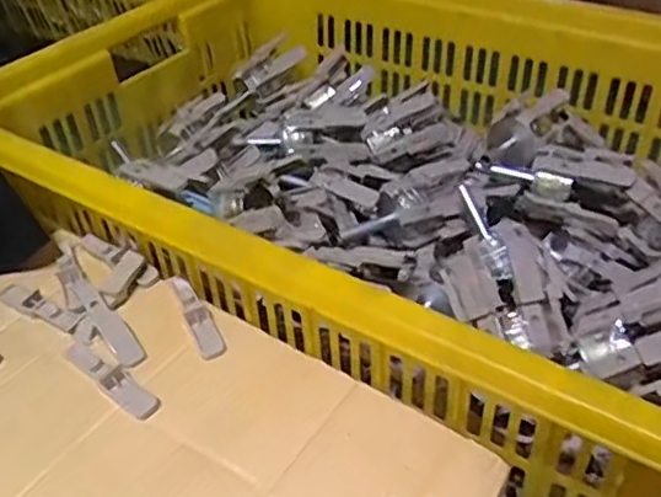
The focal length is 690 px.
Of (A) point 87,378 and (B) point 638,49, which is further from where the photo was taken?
(B) point 638,49

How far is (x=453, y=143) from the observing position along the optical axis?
97.0 centimetres

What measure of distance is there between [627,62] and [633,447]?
0.614m

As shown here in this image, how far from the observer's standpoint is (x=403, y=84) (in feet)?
3.485

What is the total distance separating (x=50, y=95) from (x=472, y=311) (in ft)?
1.830

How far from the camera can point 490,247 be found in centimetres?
69.3

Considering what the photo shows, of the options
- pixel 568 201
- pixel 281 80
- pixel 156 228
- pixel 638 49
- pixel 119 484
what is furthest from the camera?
pixel 281 80

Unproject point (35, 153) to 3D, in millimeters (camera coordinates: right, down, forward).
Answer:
(-269, -87, 629)

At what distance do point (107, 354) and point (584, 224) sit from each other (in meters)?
0.511

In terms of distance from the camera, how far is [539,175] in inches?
30.23

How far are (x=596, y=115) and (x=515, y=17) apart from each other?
168mm

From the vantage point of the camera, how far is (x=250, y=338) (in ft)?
1.931

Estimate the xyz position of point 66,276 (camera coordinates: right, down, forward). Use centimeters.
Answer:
(-24.9, 2.6, 65.2)

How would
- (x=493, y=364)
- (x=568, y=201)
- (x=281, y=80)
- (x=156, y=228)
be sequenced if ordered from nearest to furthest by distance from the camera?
1. (x=493, y=364)
2. (x=156, y=228)
3. (x=568, y=201)
4. (x=281, y=80)

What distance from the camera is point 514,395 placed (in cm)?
40.8

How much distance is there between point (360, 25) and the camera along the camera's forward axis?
1058 mm

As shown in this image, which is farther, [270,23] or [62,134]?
[270,23]

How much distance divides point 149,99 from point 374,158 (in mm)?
343

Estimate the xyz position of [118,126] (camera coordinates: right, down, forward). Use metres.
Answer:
(-0.283, -0.163, 0.921)

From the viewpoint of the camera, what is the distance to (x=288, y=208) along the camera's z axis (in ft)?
2.521

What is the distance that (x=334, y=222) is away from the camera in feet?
2.614

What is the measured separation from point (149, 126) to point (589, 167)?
59.2 cm

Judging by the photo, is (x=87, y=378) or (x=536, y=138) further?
(x=536, y=138)
